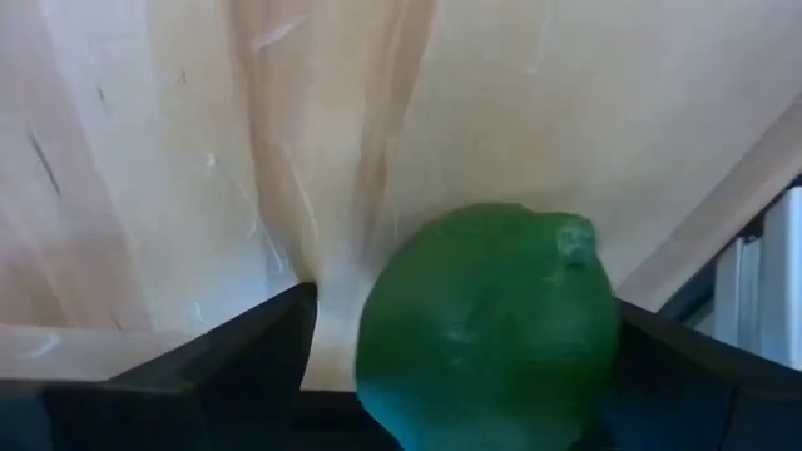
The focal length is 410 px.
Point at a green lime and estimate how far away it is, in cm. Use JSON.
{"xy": [488, 328], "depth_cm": 7.5}
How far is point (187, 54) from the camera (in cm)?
6.1
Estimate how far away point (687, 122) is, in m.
0.078
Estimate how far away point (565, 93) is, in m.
0.071
